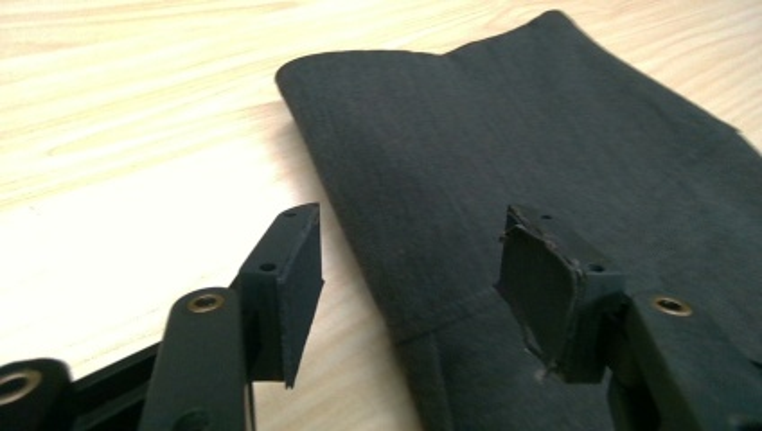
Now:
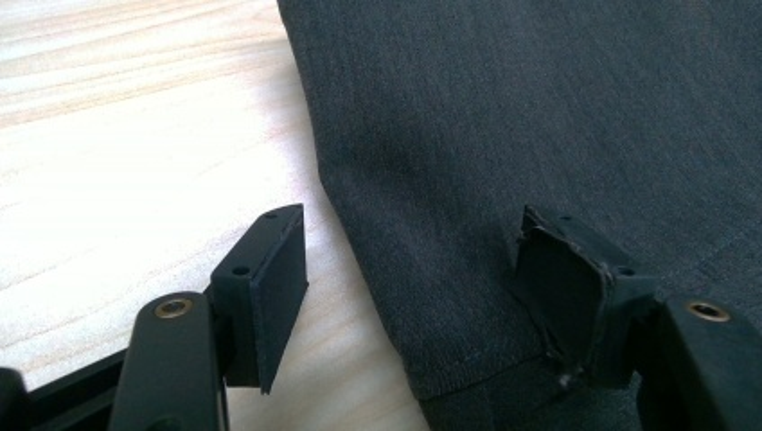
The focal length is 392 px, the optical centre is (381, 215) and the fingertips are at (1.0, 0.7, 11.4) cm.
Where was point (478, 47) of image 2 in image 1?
[419, 99]
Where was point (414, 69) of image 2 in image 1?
[373, 112]
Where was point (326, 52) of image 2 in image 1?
[312, 108]
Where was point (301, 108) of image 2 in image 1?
[299, 157]
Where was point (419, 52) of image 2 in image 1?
[376, 103]
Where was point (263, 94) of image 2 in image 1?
[269, 148]
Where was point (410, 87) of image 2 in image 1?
[372, 123]
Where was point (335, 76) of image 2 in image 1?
[319, 121]
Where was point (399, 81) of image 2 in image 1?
[364, 119]
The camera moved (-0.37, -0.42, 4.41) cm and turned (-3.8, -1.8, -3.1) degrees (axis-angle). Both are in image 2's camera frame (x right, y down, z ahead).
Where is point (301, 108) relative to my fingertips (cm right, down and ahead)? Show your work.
Match in image 1: (299, 157)
Lens distortion: small
Without the rotation = (299, 157) rotated by (3.8, 1.8, 3.1) degrees = (315, 126)
Parallax in y = 126 - 108 = 18 px
Pixels from centre = 126 - 215 = -89 px
Depth = (focal length * move down - pixels from centre * move ahead) / parallax = (392 * (-0.42) - (-89) * 4.41) / 18 = (-164.64 - (-392.49)) / 18 = 227.85 / 18 = 12.7 cm
Right of the camera = (x - centre x) * depth / focal length = (301 - 381) * 12.7 / 392 = -2.6 cm
Down from the camera = (y - centre y) * depth / focal length = (108 - 215) * 12.7 / 392 = -3.5 cm
Offset = (right, down, depth) - fingertips = (-2.6, -3.5, 12.7) - (1.0, 0.7, 11.4) = (-3.6, -4.2, 1.3) cm
Between the fingers? no
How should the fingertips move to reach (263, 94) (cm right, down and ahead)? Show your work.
Match in image 1: (269, 148)
Lens distortion: small
Without the rotation = (269, 148) rotated by (3.8, 1.8, 3.1) degrees = (285, 116)
Parallax in x = 285 - 263 = 22 px
Pixels from centre = 285 - 381 = -96 px
Depth = (focal length * move right - pixels from centre * move ahead) / parallax = (392 * (-0.37) - (-96) * 4.41) / 22 = (-145.04 - (-423.36)) / 22 = 278.32 / 22 = 12.7 cm
Right of the camera = (x - centre x) * depth / focal length = (263 - 381) * 12.7 / 392 = -3.8 cm
Down from the camera = (y - centre y) * depth / focal length = (94 - 215) * 12.7 / 392 = -3.9 cm
Offset = (right, down, depth) - fingertips = (-3.8, -3.9, 12.7) - (1.0, 0.7, 11.4) = (-4.8, -4.6, 1.3) cm
Between the fingers? no
